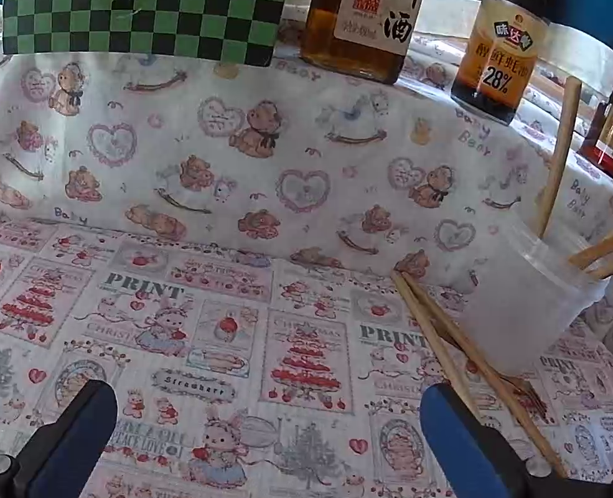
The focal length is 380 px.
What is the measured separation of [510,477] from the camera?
6.3 cm

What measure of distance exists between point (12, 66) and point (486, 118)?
13.38 inches

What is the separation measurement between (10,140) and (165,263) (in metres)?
0.155

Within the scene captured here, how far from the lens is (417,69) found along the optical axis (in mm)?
319

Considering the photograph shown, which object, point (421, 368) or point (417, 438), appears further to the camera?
point (421, 368)

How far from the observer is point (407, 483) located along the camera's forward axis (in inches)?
6.60

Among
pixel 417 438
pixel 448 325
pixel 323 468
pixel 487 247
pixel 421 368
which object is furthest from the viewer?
pixel 487 247

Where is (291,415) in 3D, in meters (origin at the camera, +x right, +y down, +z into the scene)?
(-0.007, 0.087, 0.188)

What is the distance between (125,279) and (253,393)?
11.9 centimetres

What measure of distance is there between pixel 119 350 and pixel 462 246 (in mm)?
269

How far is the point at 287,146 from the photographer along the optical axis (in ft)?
0.794

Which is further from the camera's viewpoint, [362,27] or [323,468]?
[362,27]

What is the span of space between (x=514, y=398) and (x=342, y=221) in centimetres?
18.0

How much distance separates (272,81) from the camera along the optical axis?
0.219 m

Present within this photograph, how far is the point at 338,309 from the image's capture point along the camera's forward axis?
269 millimetres

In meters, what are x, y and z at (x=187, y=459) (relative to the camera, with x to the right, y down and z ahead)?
(-0.053, 0.097, 0.151)

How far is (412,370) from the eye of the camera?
0.778ft

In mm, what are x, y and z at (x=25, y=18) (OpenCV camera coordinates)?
(-161, -144, 151)

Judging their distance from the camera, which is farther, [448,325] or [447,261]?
[447,261]

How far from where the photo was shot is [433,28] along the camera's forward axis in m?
0.280

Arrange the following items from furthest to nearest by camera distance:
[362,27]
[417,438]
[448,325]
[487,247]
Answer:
1. [487,247]
2. [448,325]
3. [362,27]
4. [417,438]

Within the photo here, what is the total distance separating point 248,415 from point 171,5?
0.222 meters

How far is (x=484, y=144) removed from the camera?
24.9cm
